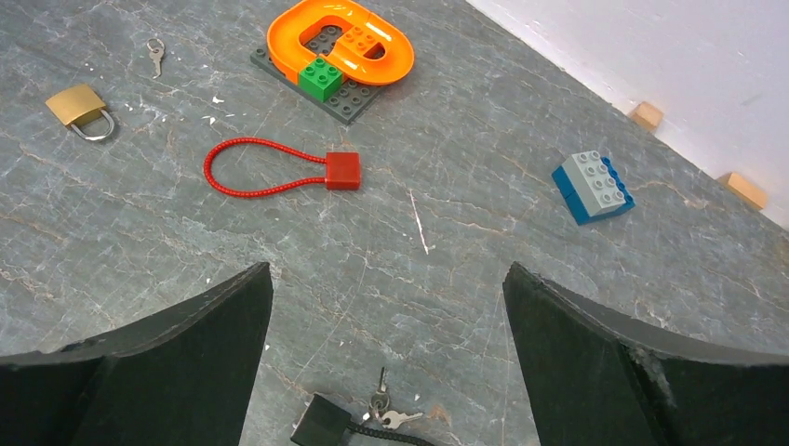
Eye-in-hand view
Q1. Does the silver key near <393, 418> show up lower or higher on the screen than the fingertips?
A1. The silver key near <393, 418> is lower in the image.

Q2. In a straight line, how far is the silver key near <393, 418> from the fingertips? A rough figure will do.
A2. 20 cm away.

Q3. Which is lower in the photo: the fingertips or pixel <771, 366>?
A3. In the photo, pixel <771, 366> appears lower than the fingertips.

